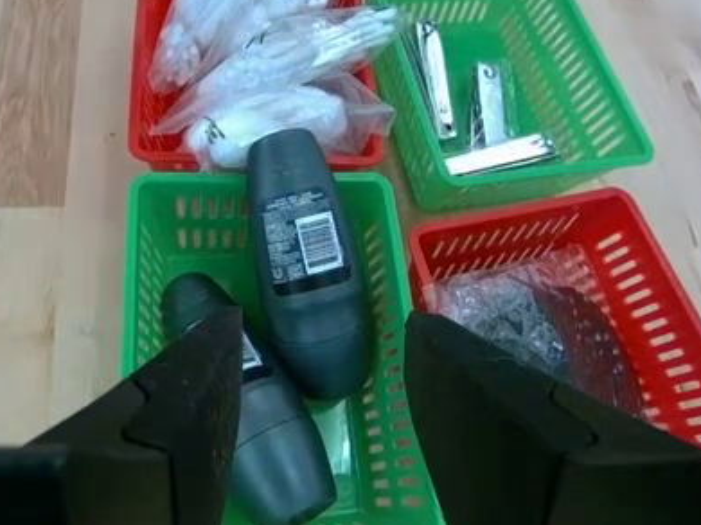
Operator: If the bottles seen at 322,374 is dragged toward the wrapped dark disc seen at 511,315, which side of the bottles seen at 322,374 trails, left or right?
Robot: left
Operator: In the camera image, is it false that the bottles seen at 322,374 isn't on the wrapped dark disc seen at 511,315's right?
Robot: no
